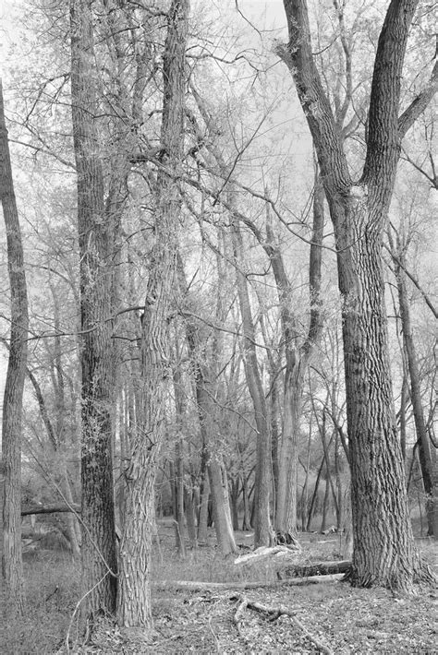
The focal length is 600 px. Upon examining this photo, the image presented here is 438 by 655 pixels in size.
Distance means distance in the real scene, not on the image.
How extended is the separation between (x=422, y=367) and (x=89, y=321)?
1916 cm

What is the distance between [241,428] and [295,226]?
1470 centimetres

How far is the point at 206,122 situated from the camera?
24.0 feet

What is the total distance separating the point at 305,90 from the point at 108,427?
542 cm

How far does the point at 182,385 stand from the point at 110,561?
3.95 meters

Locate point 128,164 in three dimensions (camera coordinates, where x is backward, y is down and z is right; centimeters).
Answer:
(-680, -183, -101)

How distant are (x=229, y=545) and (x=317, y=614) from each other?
27.5 ft

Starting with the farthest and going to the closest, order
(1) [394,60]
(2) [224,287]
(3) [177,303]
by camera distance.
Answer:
(2) [224,287] > (1) [394,60] > (3) [177,303]

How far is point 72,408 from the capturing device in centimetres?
1438

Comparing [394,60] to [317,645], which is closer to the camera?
[317,645]

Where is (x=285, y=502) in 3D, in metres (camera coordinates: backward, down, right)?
(-12.55, 3.63, 1.37)

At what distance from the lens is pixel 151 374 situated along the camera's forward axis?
5949 millimetres

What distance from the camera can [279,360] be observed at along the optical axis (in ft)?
54.0

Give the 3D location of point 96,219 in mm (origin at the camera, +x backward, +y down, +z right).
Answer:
(-7055, -1267, -1429)

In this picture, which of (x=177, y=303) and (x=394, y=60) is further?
(x=394, y=60)

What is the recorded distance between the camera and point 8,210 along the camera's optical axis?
33.4ft

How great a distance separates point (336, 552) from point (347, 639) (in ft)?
18.8

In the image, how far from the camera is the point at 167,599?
22.5 ft

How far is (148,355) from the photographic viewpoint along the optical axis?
6012mm

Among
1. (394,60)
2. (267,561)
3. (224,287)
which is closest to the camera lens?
(394,60)

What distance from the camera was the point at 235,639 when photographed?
549 cm

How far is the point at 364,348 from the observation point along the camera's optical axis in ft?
24.5

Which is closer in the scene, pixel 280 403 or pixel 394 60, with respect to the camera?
pixel 394 60
